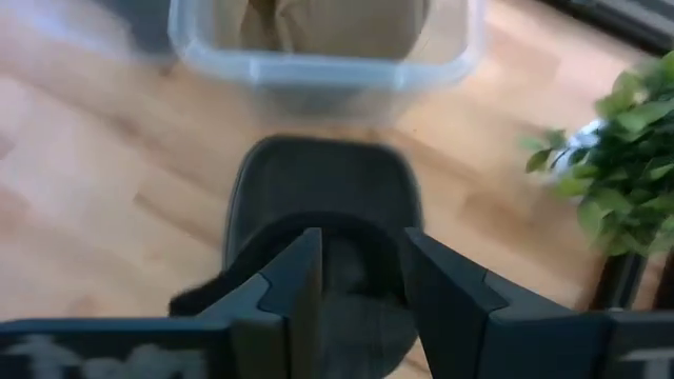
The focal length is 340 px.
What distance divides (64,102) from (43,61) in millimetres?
51

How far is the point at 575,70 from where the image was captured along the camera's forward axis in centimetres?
37.1

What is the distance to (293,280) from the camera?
69mm

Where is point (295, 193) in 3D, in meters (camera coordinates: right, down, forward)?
(-0.035, 0.002, 0.293)

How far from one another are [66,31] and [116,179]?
0.171 meters

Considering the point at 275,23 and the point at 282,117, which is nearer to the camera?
the point at 275,23

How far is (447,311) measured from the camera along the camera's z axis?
7.5 centimetres

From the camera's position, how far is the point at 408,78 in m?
0.207

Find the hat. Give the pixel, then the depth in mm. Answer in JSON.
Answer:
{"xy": [320, 195], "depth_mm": 296}

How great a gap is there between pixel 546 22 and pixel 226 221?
1.334 ft

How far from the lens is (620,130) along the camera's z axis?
0.796 ft

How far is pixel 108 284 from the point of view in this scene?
0.310 metres

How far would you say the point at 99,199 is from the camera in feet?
1.062

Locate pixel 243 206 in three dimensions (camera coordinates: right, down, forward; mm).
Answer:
(-77, 14, 285)

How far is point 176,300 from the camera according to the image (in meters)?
0.246

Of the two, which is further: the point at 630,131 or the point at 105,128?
the point at 105,128

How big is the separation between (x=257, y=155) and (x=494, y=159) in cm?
23.6

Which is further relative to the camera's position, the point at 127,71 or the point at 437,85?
the point at 127,71
